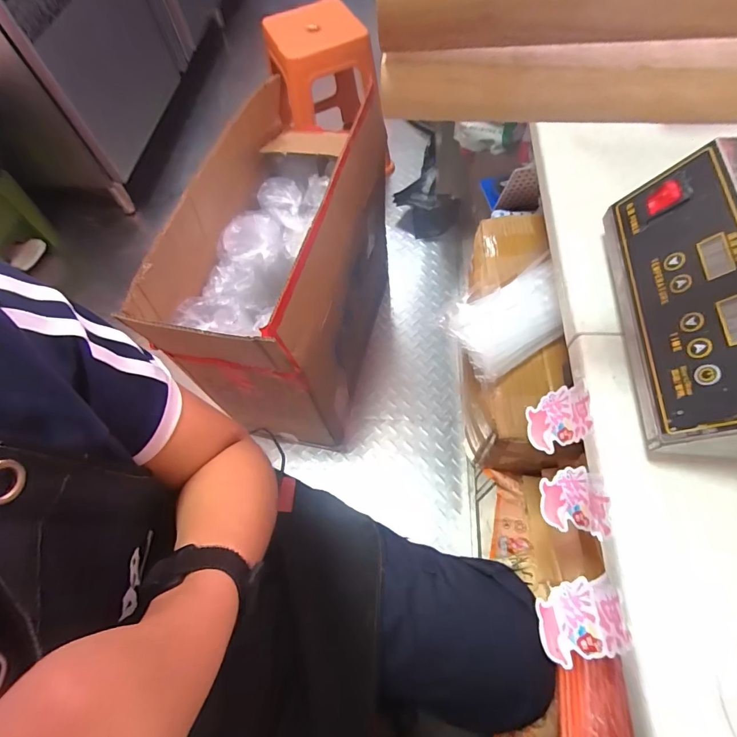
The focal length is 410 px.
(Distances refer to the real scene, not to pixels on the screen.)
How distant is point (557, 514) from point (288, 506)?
0.30 meters

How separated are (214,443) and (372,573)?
0.818 ft

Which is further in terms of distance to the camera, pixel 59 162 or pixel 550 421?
pixel 59 162

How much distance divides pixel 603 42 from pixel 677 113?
50 millimetres

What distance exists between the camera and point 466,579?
19.30 inches

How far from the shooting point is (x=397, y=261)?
144.5cm

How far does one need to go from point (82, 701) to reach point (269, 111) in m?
1.07

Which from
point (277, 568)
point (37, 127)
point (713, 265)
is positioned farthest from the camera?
point (37, 127)

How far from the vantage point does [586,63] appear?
159 mm

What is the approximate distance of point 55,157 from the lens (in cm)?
130.2

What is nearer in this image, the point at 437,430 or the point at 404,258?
the point at 437,430

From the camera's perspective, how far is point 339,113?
1.69 meters

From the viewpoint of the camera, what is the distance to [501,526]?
0.62 m

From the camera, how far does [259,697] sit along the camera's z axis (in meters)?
0.39

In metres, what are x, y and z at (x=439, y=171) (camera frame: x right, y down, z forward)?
(0.257, -0.710, 1.468)

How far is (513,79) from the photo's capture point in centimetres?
16.5

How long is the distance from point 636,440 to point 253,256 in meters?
0.73

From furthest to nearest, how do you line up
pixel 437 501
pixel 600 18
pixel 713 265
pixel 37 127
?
1. pixel 37 127
2. pixel 437 501
3. pixel 713 265
4. pixel 600 18

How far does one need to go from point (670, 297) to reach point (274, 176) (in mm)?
880

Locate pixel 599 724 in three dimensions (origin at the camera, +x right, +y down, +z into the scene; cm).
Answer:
(22.1, 34.1, 39.0)

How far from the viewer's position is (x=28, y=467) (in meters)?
0.21

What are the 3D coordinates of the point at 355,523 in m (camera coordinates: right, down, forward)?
(-0.016, 0.195, 0.513)

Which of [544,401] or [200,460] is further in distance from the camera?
[544,401]
